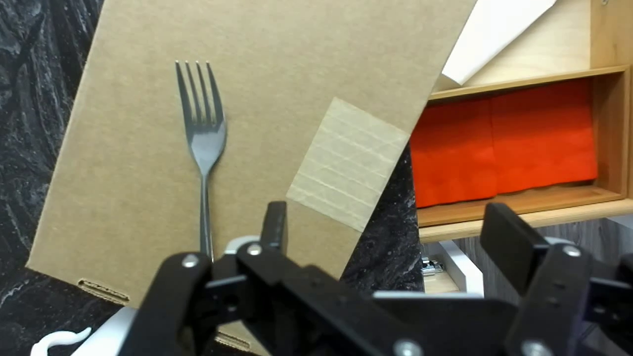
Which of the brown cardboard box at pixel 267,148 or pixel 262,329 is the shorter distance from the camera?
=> Pixel 262,329
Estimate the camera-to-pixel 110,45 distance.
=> 9.0 inches
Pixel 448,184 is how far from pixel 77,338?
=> 17.1 inches
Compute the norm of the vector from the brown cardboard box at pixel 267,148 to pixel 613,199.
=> 17.0 inches
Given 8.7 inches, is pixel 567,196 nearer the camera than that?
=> No
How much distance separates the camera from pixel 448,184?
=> 18.7 inches
